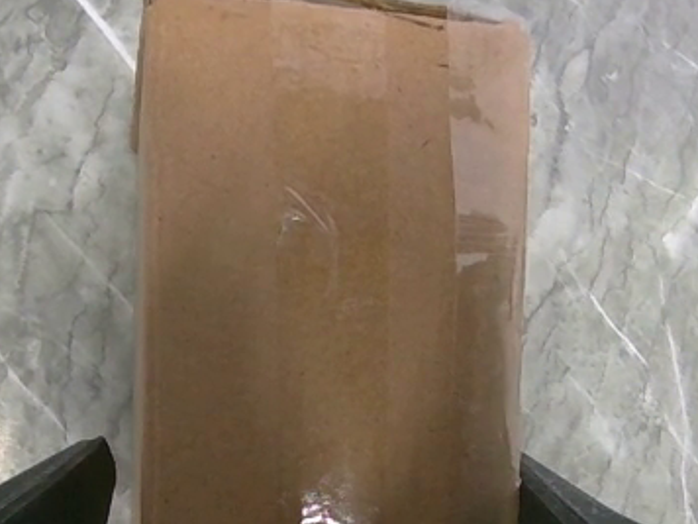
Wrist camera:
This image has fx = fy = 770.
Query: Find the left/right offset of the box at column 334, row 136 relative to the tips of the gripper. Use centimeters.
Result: right by 0.6 cm
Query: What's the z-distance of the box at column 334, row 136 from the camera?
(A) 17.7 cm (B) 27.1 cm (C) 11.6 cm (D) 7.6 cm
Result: (C)
